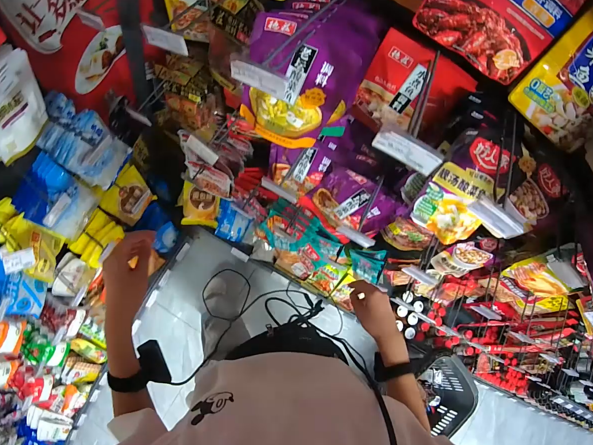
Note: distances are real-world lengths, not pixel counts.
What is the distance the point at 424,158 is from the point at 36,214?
0.808m

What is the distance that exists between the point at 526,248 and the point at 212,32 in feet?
2.911

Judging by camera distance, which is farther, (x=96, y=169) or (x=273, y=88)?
(x=96, y=169)

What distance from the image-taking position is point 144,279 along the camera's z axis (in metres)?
0.366

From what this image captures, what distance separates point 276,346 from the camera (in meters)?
0.581

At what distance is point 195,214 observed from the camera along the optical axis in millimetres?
1285

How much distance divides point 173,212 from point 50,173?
28.52 inches

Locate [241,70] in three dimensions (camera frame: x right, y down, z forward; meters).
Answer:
(-0.067, -0.191, 0.352)

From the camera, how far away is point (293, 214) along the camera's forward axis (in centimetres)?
98.2

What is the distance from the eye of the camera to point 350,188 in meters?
0.757

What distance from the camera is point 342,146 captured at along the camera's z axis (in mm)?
742

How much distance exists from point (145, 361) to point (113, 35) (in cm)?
99.1

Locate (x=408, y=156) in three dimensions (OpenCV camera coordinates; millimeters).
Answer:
(135, -79, 350)

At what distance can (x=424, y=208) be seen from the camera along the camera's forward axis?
0.582 meters

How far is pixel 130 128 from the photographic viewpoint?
48.17 inches

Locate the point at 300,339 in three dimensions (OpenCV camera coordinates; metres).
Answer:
(0.010, 0.235, 0.591)

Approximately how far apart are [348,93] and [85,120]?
603 mm

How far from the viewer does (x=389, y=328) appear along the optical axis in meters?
0.492

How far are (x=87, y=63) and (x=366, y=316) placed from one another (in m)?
1.069
